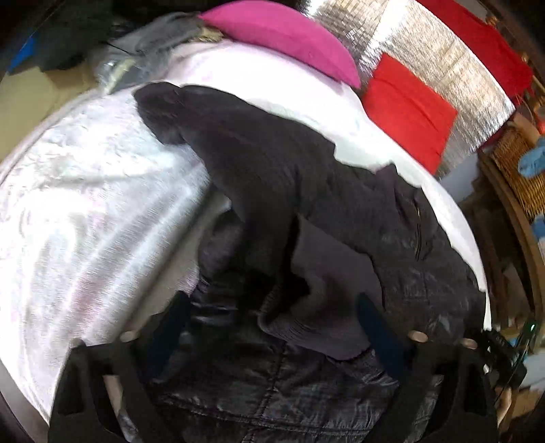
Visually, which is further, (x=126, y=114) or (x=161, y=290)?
(x=126, y=114)

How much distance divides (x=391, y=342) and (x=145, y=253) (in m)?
0.179

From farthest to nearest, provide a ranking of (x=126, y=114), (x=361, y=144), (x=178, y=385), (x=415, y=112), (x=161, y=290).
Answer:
(x=415, y=112) → (x=361, y=144) → (x=126, y=114) → (x=161, y=290) → (x=178, y=385)

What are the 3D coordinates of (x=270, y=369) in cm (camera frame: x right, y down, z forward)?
(-0.1, 10.0, 13.1)

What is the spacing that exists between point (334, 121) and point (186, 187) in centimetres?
37.1

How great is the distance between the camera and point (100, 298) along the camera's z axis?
121 mm

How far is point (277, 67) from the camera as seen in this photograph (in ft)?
1.200

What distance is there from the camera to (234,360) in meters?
0.128

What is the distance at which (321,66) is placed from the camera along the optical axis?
340mm

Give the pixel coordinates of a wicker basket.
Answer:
(514,164)

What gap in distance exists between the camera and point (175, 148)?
0.222 meters

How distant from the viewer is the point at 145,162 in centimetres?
20.0

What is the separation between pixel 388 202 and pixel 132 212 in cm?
32.4

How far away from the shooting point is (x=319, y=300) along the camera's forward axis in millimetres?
126

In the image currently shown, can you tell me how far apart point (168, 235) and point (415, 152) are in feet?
2.522

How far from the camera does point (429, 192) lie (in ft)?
1.438

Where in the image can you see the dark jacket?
(273, 177)

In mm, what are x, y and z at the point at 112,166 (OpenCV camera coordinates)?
(-191, -81, 188)

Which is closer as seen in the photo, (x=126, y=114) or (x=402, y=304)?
(x=402, y=304)
